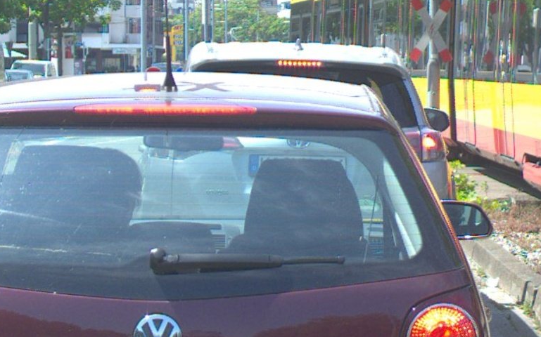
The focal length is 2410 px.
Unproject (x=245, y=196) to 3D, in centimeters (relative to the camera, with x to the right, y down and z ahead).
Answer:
(-5, 6, 516)

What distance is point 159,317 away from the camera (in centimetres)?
520

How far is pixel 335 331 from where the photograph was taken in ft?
17.1

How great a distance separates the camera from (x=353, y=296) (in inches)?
207

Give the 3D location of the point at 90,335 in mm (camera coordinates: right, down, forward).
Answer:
(-386, 356, 5190)

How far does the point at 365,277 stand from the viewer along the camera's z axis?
5299 millimetres

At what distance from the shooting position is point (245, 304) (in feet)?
17.1

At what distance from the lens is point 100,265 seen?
5564mm

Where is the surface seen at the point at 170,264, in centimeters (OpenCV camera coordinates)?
(-23, 22, 559)

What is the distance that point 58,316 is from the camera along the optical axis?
17.4 ft

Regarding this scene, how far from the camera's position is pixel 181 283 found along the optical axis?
5.29m

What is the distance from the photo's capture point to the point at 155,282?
16.7ft
